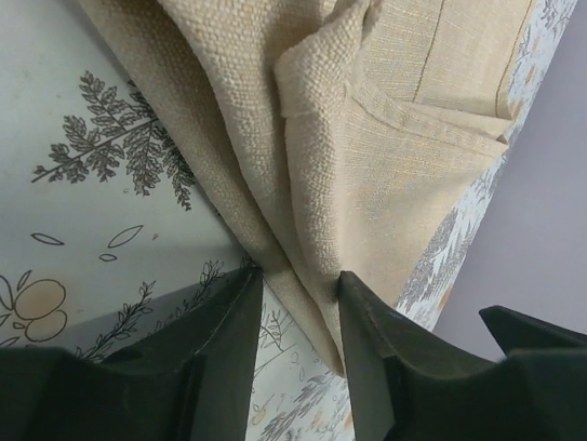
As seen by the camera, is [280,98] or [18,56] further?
[280,98]

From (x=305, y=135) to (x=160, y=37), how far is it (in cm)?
3.6

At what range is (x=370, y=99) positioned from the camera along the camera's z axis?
0.159 metres

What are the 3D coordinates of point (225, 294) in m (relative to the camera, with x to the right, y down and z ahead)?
(-0.018, 0.020, 0.115)

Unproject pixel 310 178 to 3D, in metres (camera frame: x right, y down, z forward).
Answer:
(0.004, -0.010, 0.107)

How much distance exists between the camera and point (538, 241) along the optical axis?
0.527 m

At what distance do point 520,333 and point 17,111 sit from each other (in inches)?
9.00

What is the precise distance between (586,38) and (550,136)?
0.113 meters

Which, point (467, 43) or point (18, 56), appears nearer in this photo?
point (18, 56)

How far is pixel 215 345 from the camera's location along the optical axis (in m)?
0.081

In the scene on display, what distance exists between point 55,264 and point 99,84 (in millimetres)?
38

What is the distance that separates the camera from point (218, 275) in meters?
0.137

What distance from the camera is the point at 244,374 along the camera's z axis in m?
0.114

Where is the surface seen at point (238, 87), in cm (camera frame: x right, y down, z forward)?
(-1.1, -2.6, 8.4)

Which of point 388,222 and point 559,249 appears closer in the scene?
point 388,222

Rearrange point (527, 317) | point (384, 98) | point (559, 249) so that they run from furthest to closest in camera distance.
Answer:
point (559, 249), point (527, 317), point (384, 98)

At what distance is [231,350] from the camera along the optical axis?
9.3 cm

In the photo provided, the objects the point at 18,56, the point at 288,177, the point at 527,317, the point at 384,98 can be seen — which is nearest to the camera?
the point at 18,56

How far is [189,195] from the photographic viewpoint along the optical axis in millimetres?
113

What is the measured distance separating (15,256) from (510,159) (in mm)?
564

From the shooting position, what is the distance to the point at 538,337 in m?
0.208

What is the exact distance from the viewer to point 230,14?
0.075 m

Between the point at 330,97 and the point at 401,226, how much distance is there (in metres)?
0.154
